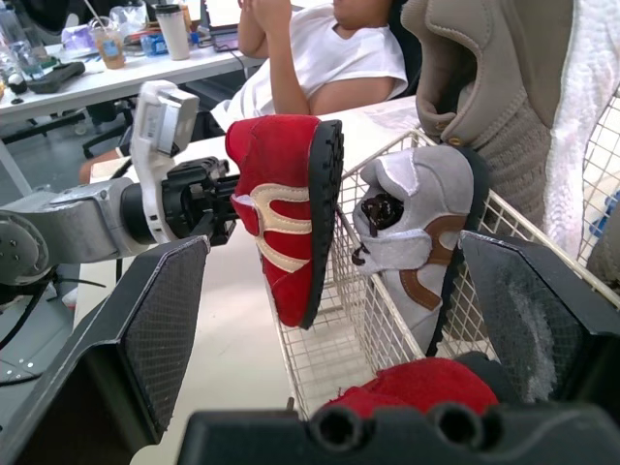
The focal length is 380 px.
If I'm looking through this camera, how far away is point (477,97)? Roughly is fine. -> Somewhere near 8 inches.
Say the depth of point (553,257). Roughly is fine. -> That's 3 inches.
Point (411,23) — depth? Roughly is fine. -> Somewhere near 9 inches.
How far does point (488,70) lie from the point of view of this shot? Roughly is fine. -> Approximately 8 inches.
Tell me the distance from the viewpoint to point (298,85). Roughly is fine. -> 37 inches or so.
